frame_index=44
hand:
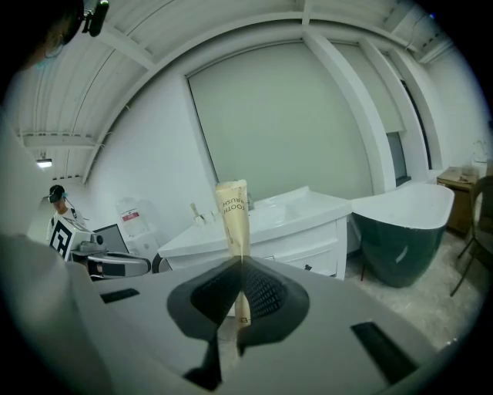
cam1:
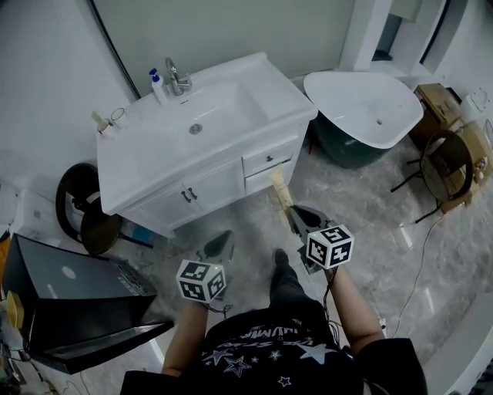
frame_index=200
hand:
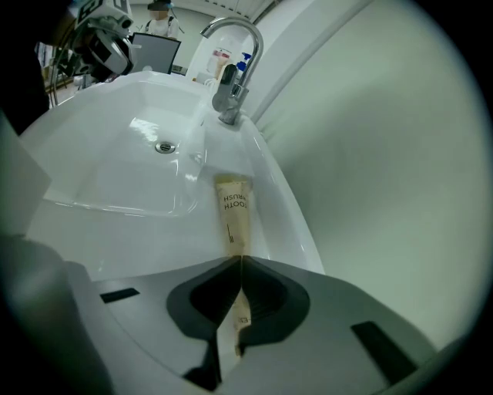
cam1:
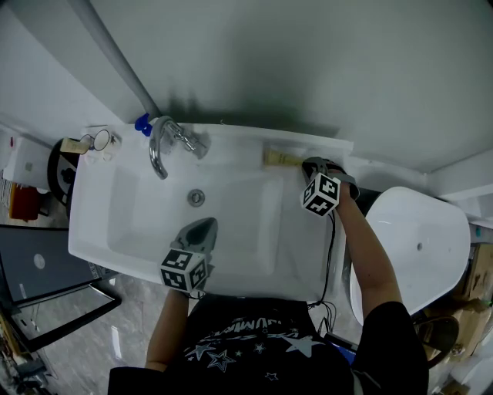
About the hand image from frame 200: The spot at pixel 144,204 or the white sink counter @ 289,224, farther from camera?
The spot at pixel 144,204 lies farther out.

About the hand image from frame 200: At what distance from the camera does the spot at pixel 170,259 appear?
Estimated at 9.4 centimeters.

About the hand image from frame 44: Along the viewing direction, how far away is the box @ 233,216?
Maybe 12.3 centimeters.

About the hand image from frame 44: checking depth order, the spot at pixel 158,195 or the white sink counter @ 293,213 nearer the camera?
The white sink counter @ 293,213 is closest.

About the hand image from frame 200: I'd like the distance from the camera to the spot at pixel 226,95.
21.0 centimeters.

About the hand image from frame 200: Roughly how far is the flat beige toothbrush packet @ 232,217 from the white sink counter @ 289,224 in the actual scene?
8.0 centimeters or so.

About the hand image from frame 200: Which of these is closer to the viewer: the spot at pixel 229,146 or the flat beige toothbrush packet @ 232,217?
Pretty sure it's the flat beige toothbrush packet @ 232,217.

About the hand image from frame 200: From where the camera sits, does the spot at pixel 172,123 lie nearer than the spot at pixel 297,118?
no

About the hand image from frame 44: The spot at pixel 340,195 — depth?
About 93.3 centimeters from the camera.

